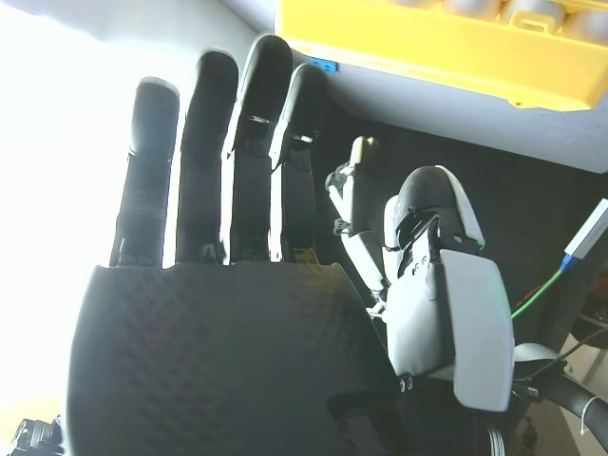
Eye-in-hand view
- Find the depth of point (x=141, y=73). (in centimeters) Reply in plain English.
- Seen from the camera, point (x=141, y=73) lies at a depth of 37.6 centimeters.
